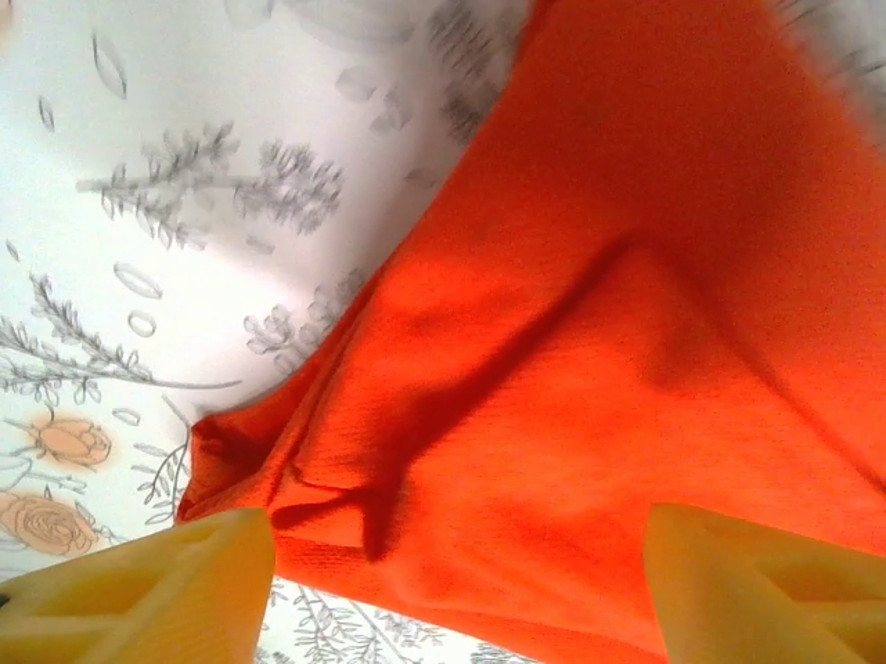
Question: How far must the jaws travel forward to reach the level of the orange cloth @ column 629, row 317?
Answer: 2.5 cm.

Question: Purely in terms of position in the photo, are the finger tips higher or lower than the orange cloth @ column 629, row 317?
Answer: Lower.

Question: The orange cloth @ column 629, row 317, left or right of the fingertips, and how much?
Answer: Right 3.3 cm.

